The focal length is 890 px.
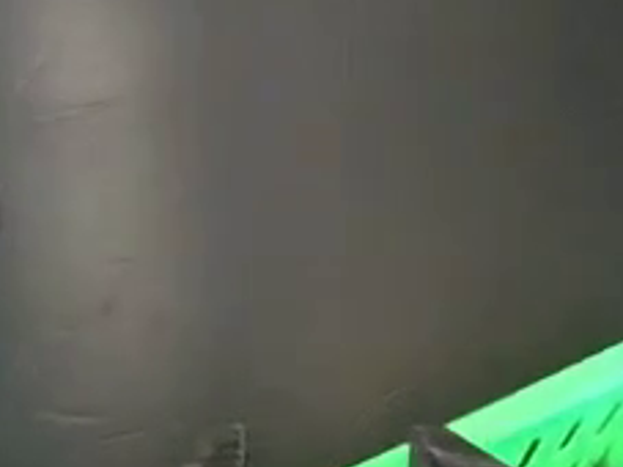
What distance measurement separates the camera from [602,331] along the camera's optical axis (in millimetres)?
170

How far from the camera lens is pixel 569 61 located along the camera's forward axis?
18.5cm

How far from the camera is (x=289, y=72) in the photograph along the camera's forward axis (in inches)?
6.87

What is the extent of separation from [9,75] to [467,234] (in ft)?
0.30

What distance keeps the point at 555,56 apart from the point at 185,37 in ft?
0.24

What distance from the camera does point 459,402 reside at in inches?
6.34

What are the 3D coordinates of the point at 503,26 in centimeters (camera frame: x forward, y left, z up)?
(18.5, -3.8, 4.1)

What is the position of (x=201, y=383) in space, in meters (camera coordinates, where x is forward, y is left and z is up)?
(0.155, 0.019, -0.027)

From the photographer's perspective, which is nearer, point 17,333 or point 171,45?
point 17,333

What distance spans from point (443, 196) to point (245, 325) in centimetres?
4.6

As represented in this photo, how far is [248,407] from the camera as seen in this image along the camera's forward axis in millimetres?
154

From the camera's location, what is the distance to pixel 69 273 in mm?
156

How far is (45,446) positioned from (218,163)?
0.06 m

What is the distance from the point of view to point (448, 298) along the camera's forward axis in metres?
0.17

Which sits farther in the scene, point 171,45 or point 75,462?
point 171,45

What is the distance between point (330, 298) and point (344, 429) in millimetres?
24

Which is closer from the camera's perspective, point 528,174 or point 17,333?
point 17,333

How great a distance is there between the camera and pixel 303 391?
0.16 meters

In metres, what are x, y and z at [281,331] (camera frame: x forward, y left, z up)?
(0.159, 0.006, -0.018)

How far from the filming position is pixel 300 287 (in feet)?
0.53

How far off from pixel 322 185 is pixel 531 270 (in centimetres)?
4.3
